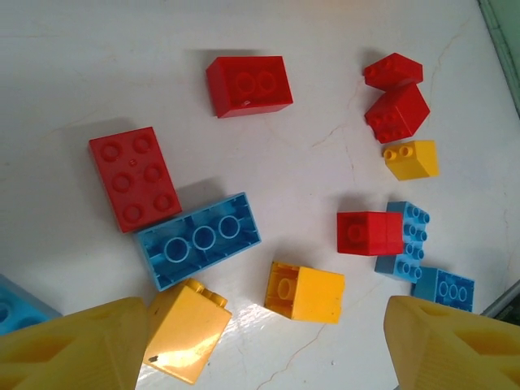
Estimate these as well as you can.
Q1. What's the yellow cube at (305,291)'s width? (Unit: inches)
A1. 1.2 inches

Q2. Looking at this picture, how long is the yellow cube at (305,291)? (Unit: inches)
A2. 2.0 inches

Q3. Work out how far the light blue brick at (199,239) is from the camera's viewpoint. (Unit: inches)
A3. 6.9 inches

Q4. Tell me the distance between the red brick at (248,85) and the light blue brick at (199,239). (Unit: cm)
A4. 9.7 centimeters

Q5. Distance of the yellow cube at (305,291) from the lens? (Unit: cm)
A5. 19.3 centimeters

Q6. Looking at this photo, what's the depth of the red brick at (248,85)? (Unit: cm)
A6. 19.6 centimeters

